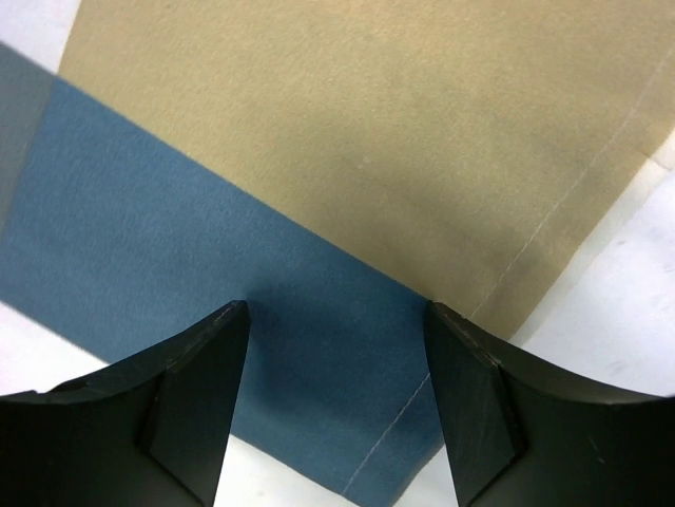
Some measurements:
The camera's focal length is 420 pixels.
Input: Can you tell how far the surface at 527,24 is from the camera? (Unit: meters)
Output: roughly 0.122 meters
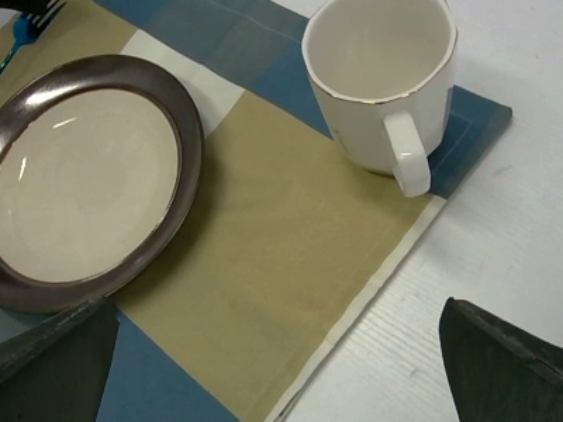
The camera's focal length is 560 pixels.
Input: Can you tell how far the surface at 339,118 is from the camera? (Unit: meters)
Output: roughly 0.318 meters
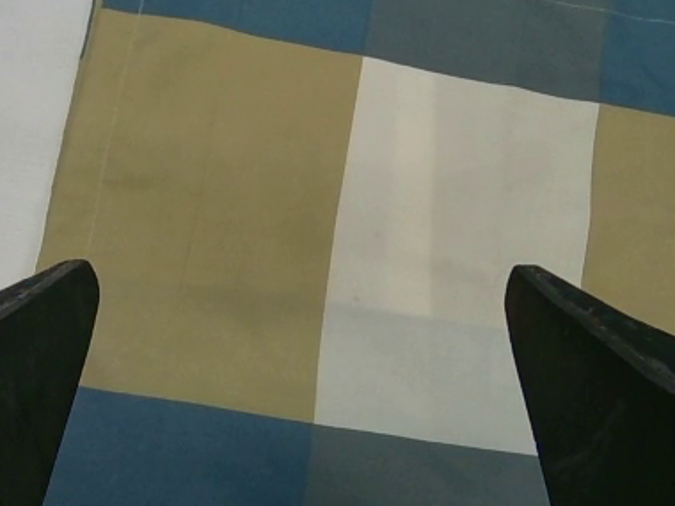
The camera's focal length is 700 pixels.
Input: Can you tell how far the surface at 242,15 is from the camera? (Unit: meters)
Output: roughly 0.367 meters
